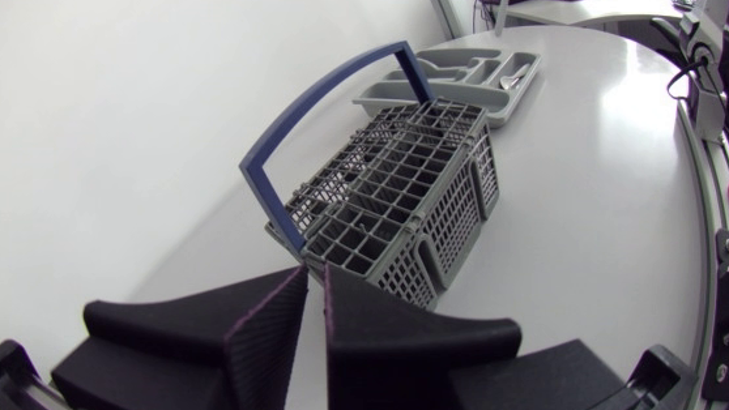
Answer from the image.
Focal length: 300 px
How far back is the surface at (x=280, y=161) relative to the surface at (x=583, y=189), as seen by the camera?
Answer: approx. 16.6 in
How far back is the surface at (x=447, y=58) relative to the surface at (x=544, y=217), as seen by the camera?
Answer: approx. 15.1 in
How far back is the surface at (x=430, y=20) relative to the surface at (x=576, y=98), as seen by the camera?
Answer: approx. 30.4 in
The surface at (x=571, y=327) closer than 13 in to the lens?
Answer: yes
distance from the surface at (x=576, y=98) to the surface at (x=280, y=161)?
Answer: approx. 26.4 in
how far between the surface at (x=544, y=217) and the surface at (x=447, y=58)
Answer: approx. 21.5 in
